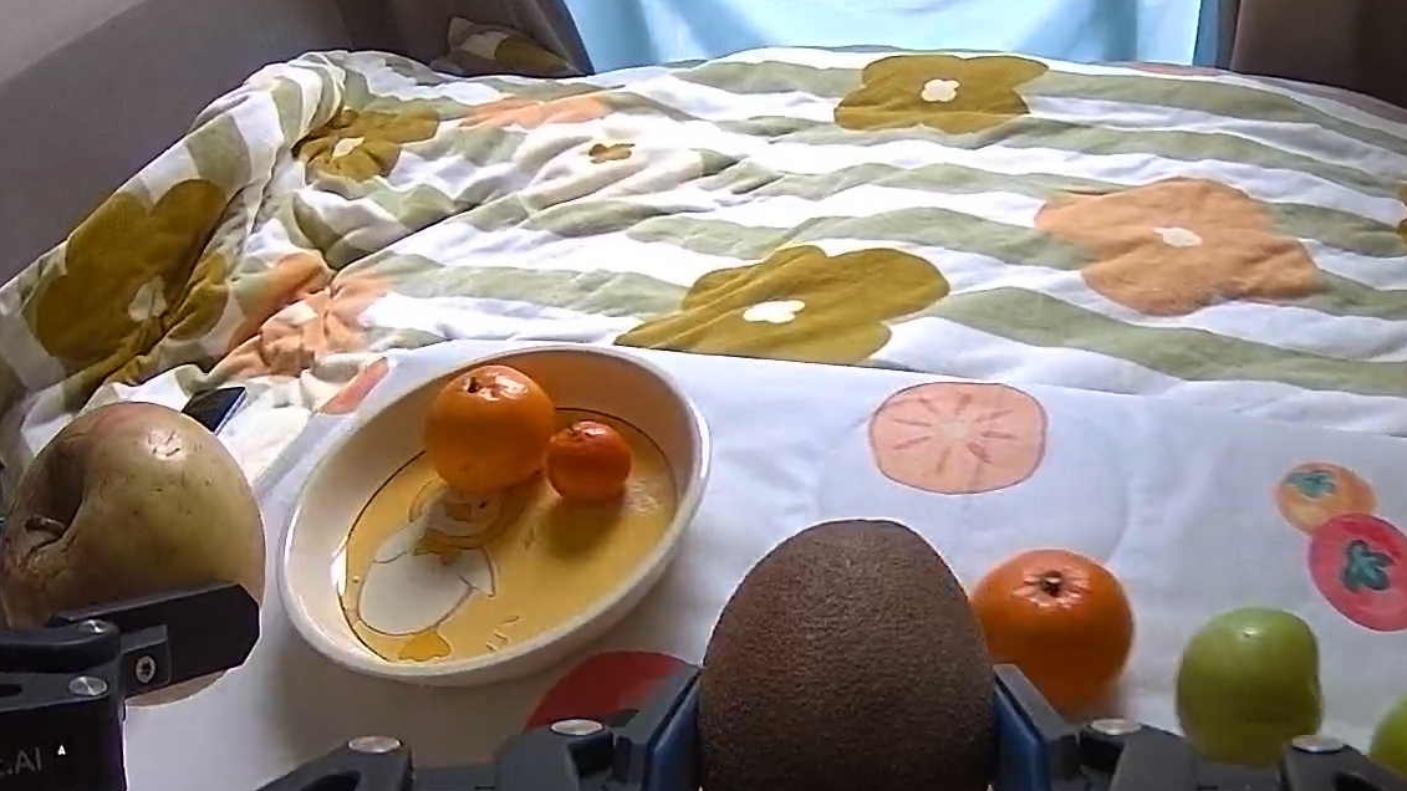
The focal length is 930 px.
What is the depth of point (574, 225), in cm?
103.2
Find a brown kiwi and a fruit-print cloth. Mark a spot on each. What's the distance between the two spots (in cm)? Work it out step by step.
Brown kiwi: at (845, 697), depth ≈ 11.5 cm
Fruit-print cloth: at (1137, 498), depth ≈ 37.9 cm
Difference across the image ≈ 12.8 cm
Depth difference = 37.9 − 11.5 = 26.4 cm
Straight-line distance = √(difference across the image² + depth difference²) = √(12.8² + 26.4²) = 29.3 cm
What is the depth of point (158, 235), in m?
0.85
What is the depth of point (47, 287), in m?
0.76
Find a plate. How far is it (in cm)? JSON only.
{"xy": [329, 547], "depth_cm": 37.6}
